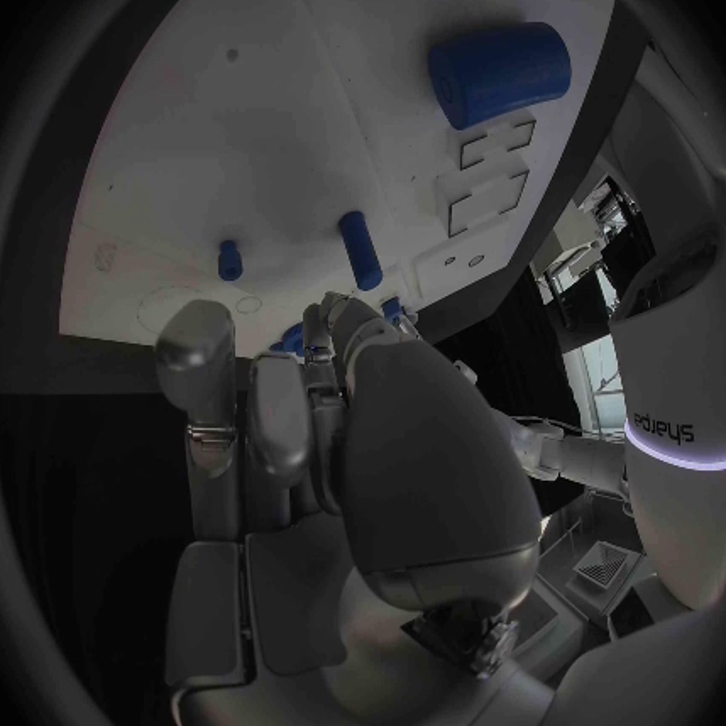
Input: Which sits further from the lens, pixel x=496, y=342 or pixel x=522, y=229? Use a full sentence.
Output: Between pixel x=522, y=229 and pixel x=496, y=342, the one lying at greater depth is pixel x=496, y=342.
Input: Figure out whether pixel x=246, y=165 or pixel x=347, y=165 is nearer the camera. Use a full sentence.
Output: Pixel x=347, y=165 and pixel x=246, y=165 differ in depth, and the closer of them is pixel x=246, y=165.
Input: How far into the scene is pixel x=476, y=300, counting from the camera? Use a full sentence.
Output: The estimated depth of pixel x=476, y=300 from the camera is 466mm.
Input: Tell me the distance from the viewpoint to pixel x=418, y=121. Use a full sentence.
Output: Pixel x=418, y=121 is at a depth of 94mm.
